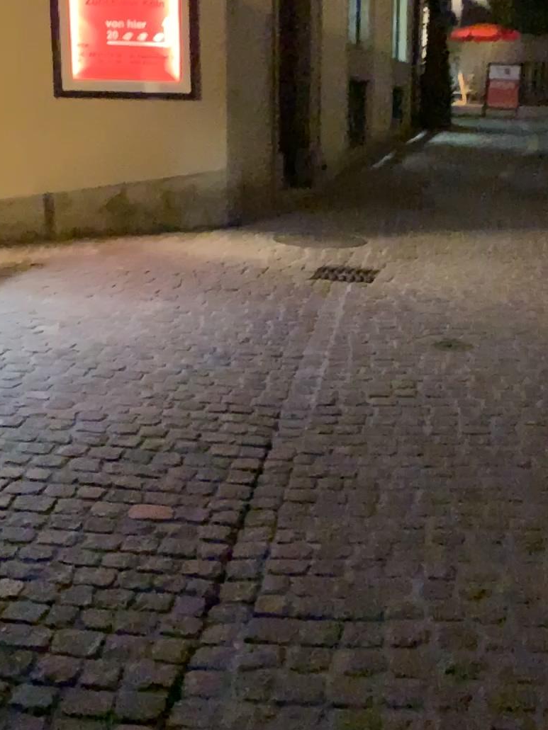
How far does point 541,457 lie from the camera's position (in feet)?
12.1

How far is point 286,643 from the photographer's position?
8.45 feet

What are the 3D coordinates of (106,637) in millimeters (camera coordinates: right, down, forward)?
(-374, 614, 2584)

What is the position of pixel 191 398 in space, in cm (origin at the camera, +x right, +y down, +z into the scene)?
(-31, 13, 424)

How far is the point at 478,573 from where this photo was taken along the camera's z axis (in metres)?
2.87

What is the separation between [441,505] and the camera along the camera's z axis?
10.9 ft

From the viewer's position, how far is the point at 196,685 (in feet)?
7.91

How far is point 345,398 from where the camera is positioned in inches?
170

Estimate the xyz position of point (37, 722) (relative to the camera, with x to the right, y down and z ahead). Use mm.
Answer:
(-461, 700, 2264)

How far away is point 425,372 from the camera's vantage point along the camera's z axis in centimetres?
467

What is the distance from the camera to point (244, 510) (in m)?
3.30

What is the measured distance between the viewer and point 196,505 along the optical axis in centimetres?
333
